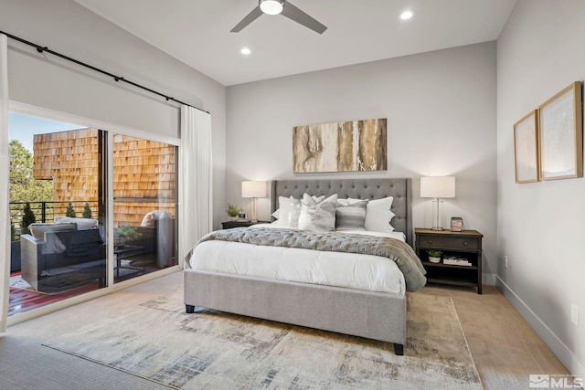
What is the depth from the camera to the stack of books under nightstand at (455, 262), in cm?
353.5
